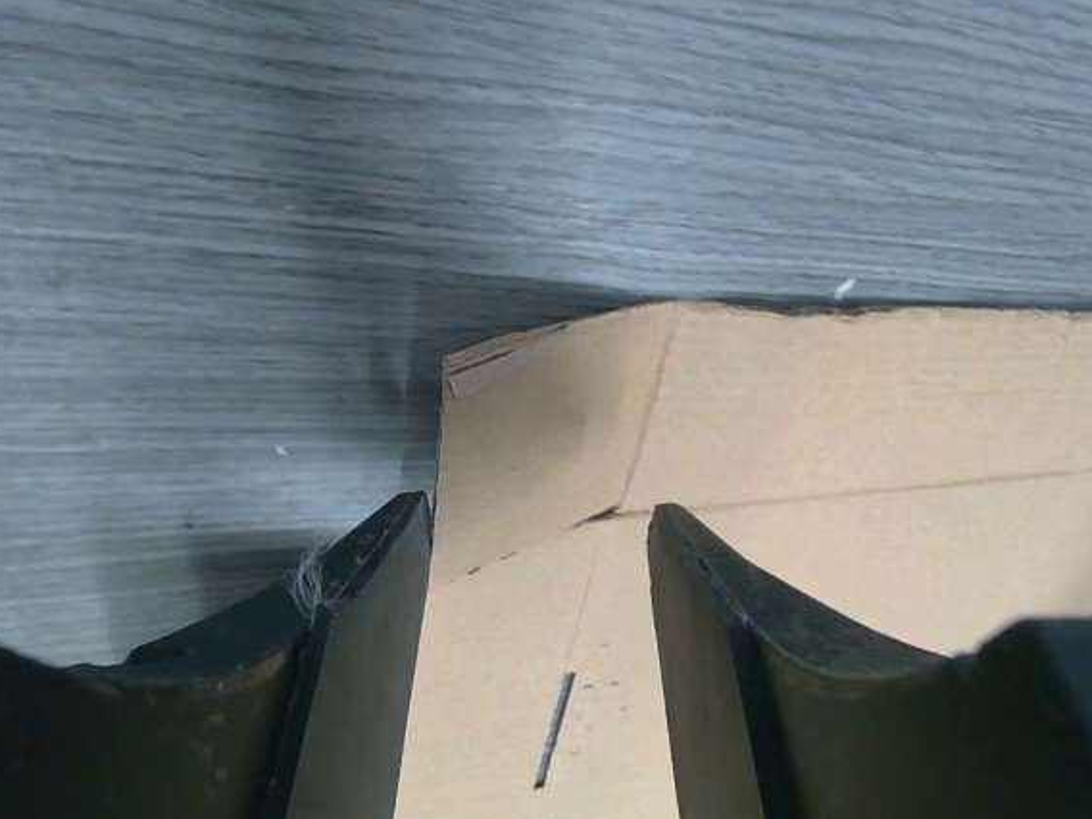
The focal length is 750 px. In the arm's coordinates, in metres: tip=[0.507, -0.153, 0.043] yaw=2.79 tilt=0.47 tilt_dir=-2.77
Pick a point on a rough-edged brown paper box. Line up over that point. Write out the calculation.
Rough-edged brown paper box: pixel (941, 471)
Spot straight below the gripper: (500, 446)
Gap right in the image ≈ 0.141 m
Gap up in the image ≈ -0.042 m
Image right, in the arm's axes = (cos(yaw), sin(yaw)) = (cos(2.79), sin(2.79)) = (-0.939, 0.344)
Image up, in the arm's axes = (-sin(yaw), cos(yaw)) = (-0.344, -0.939)
Move = gap right × image right + gap up × image up = 0.141 × (-0.939, 0.344) + (-0.042) × (-0.344, -0.939) = (-0.118, 0.088) m
New position = tip + move = (0.507, -0.153) + (-0.118, 0.088) = (0.389, -0.065) m
Distance to move = √((-0.118)² + 0.088²) = 0.147 m
Lined up before moving (within 0.02 m)? 0.147 ≥ 0.02, so no
